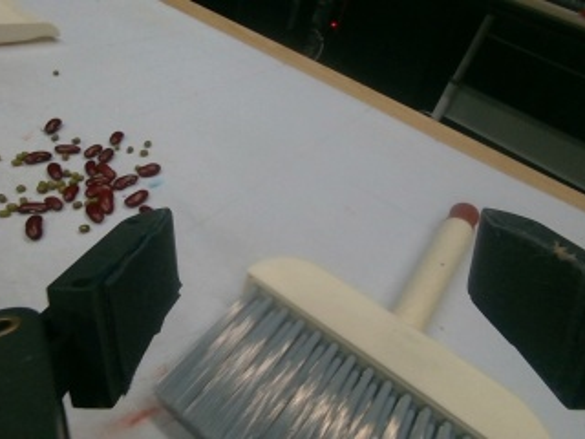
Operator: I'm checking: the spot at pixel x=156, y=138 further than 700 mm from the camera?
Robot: no
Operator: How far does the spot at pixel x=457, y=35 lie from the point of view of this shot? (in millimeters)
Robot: ~1507 mm
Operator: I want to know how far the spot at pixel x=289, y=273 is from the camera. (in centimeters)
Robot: ~20.6 cm
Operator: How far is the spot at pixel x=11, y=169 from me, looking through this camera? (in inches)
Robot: ~9.6 in
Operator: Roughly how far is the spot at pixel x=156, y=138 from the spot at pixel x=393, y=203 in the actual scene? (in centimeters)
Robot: ~19.1 cm
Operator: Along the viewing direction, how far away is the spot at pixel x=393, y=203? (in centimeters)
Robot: ~31.5 cm
